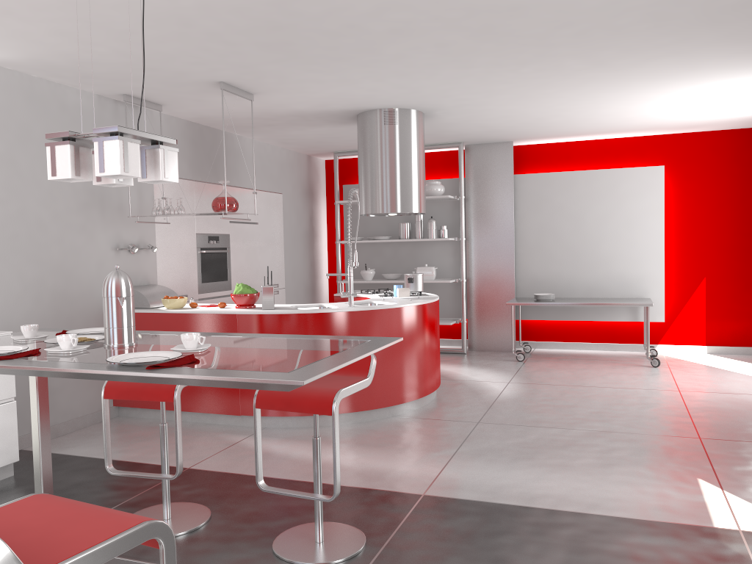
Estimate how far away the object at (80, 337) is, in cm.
240.5
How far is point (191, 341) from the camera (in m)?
2.12
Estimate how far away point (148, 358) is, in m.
1.94
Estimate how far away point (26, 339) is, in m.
2.53
